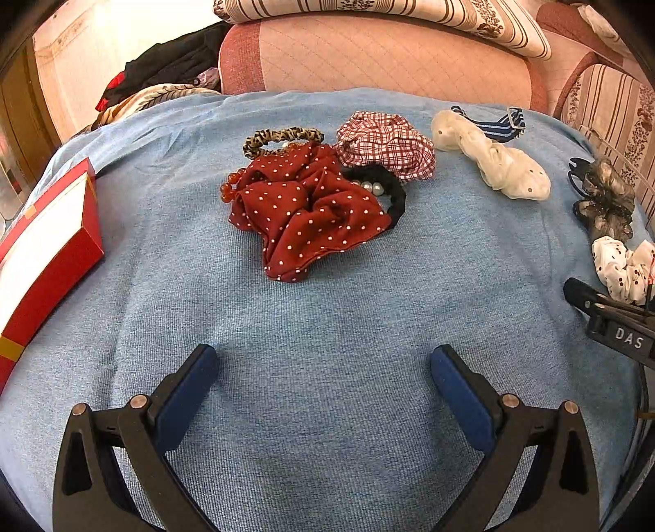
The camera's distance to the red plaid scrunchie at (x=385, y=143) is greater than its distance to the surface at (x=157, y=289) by 3.0 cm.
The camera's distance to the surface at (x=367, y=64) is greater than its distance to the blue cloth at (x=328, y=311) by 23.3 cm.
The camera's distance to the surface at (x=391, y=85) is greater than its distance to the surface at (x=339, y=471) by 30.7 cm.
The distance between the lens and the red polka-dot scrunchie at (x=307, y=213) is 11.3 cm.
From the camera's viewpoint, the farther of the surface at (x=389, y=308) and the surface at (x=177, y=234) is the surface at (x=177, y=234).
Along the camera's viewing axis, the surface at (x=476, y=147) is 15.4 cm out.
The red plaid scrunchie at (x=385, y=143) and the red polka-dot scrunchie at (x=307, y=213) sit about 8.7 cm from each other.
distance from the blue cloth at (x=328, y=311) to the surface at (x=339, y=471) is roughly 7.1 cm
